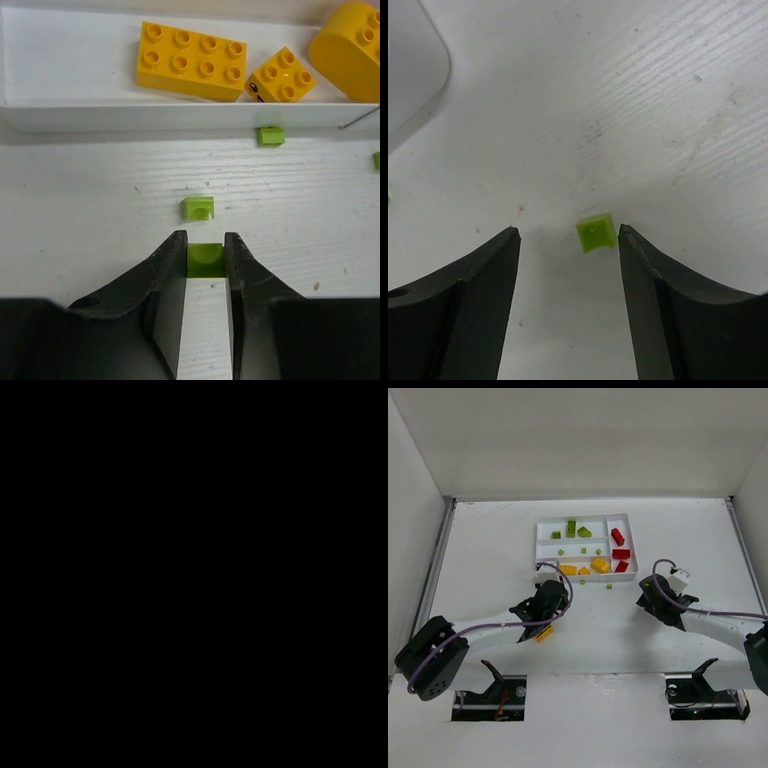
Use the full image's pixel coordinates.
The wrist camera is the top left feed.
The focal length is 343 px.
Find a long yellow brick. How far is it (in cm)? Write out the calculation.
Pixel: (192, 60)
Edges: (139, 53), (244, 73)
Apparent size = sqrt((244 - 139)^2 + (73 - 53)^2) = 107 px
Physical size ≈ 6.1 cm
Depth = focal length * physical size / apparent size = 343 * 6.1 / 107 = 19.6 cm
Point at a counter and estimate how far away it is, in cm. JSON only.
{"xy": [58, 215], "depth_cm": 19.0}
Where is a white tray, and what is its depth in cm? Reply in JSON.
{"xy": [119, 117], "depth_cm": 18.3}
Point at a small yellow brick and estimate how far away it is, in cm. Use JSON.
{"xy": [280, 75], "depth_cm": 21.2}
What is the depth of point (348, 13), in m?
0.214
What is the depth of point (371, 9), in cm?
21.2
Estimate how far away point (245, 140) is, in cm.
22.5
